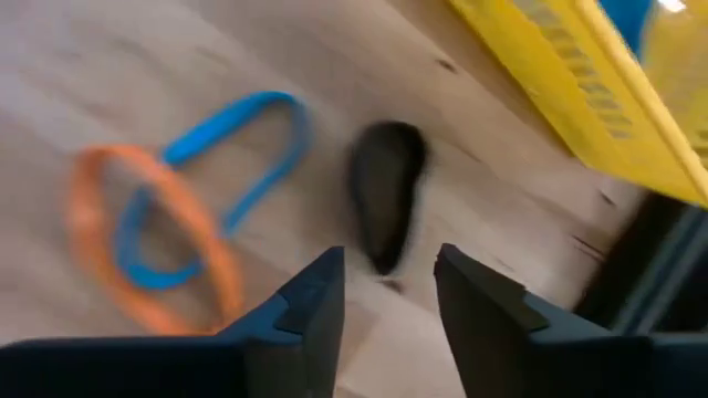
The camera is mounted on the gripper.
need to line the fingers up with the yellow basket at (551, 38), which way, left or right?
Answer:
From the hand's current position, the yellow basket at (551, 38) is to the right.
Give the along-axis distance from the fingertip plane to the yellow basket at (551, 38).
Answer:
To be level with the yellow basket at (551, 38), the gripper must still advance 2.0 cm.
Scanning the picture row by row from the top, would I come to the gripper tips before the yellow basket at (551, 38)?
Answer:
No.
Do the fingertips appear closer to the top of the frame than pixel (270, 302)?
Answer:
Yes.
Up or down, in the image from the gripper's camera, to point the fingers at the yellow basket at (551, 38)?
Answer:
Judging by the wrist camera, the tool tip reaches alignment with the yellow basket at (551, 38) by moving up.
